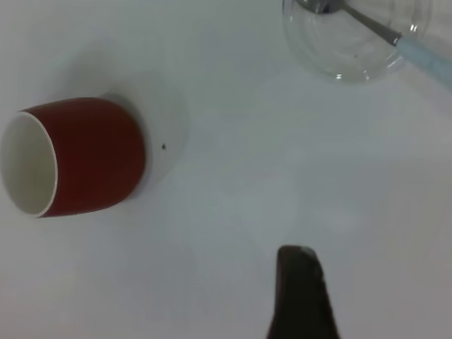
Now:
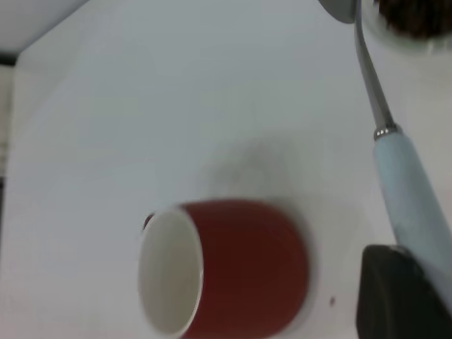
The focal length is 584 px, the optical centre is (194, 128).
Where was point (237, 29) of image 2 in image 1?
out of view
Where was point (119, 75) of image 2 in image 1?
out of view
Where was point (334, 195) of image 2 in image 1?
[142, 70]
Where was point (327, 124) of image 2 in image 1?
[123, 20]
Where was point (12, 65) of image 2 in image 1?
out of view
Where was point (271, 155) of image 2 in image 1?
[91, 63]
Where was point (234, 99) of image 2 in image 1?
[49, 34]
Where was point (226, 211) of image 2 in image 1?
[64, 105]
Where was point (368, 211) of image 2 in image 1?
[168, 69]
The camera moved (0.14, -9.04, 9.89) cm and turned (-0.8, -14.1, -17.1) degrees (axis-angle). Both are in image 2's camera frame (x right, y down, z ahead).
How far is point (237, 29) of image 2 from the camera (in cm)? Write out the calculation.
In image 1: out of view, so can't triangulate
Depth by eye ≈ 48.1 cm
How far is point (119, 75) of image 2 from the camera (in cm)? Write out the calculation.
In image 1: out of view, so can't triangulate
Depth by eye ≈ 64.9 cm
